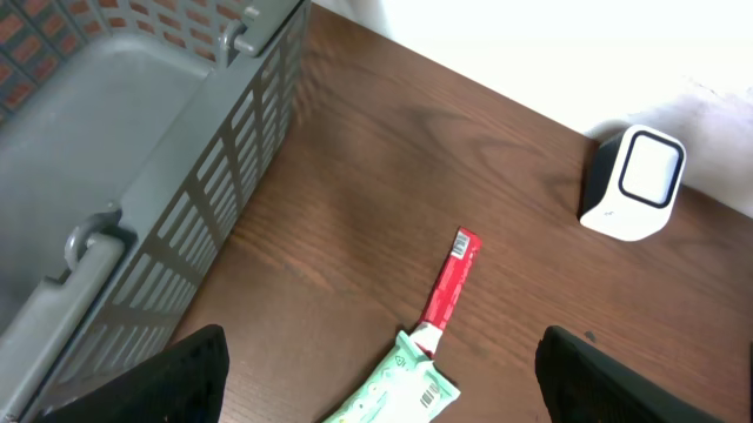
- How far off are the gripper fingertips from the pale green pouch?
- 12.1 inches.
